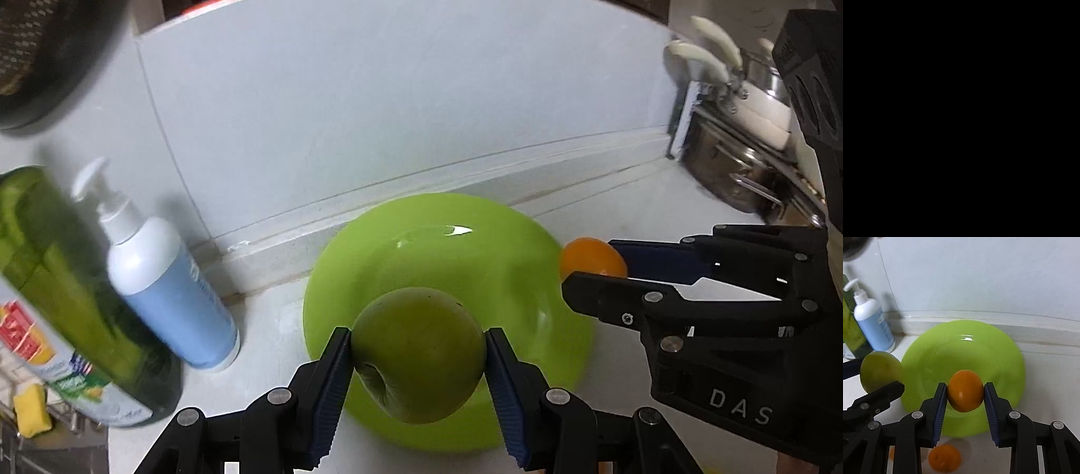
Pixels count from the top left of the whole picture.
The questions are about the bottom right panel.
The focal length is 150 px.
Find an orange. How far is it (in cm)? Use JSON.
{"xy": [965, 390], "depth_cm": 10.7}
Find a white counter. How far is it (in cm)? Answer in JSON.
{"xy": [1072, 397], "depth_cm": 21.1}
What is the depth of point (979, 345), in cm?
28.7
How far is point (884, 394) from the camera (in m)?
0.11
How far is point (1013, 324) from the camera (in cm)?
29.5
